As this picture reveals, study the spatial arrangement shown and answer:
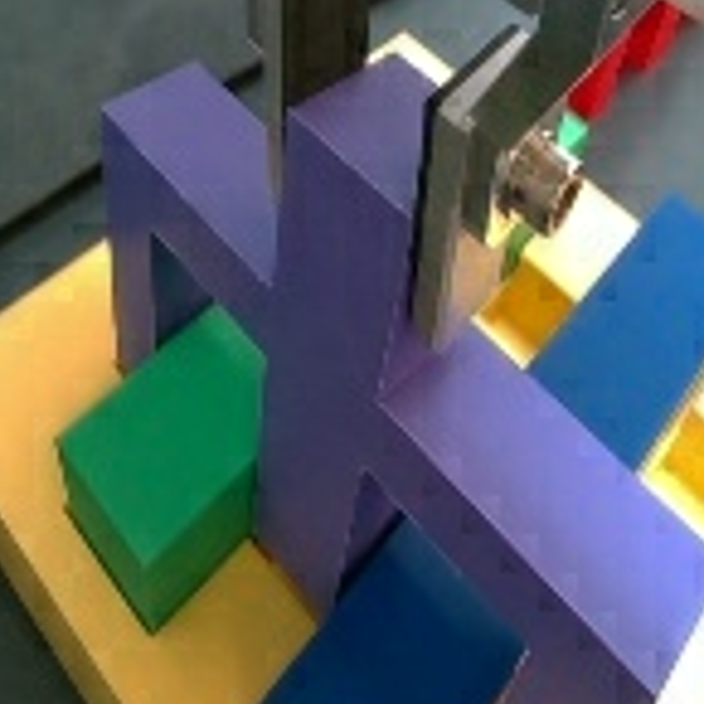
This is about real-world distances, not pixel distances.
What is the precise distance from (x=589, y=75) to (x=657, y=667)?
0.333 metres

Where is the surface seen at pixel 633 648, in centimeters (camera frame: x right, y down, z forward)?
(4.8, 3.8, 12.9)

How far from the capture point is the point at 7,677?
233 mm

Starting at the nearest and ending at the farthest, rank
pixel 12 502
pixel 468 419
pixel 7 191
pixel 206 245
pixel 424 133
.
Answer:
pixel 424 133 < pixel 468 419 < pixel 206 245 < pixel 12 502 < pixel 7 191

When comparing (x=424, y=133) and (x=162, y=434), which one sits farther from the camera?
(x=162, y=434)

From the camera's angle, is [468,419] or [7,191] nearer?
[468,419]

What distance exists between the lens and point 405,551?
183 mm

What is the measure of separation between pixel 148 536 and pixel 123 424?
0.026 metres

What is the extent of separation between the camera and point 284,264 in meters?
0.155

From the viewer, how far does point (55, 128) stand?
335 millimetres

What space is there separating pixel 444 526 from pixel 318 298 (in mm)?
42

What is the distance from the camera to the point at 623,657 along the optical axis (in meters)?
0.128

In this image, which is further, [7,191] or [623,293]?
[7,191]

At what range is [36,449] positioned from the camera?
215mm

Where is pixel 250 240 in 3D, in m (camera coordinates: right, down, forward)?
(-0.023, -0.019, 0.171)

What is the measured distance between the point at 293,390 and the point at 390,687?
0.053 metres

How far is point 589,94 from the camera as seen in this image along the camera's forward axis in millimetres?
418

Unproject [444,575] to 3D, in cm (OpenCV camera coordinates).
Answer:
(2.2, 4.0, 18.1)

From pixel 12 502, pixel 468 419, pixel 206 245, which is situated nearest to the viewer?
pixel 468 419

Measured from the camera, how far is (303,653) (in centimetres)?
16.6

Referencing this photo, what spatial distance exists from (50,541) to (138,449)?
0.124 feet

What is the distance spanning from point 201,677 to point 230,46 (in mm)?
273

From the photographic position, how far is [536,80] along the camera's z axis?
0.103 m
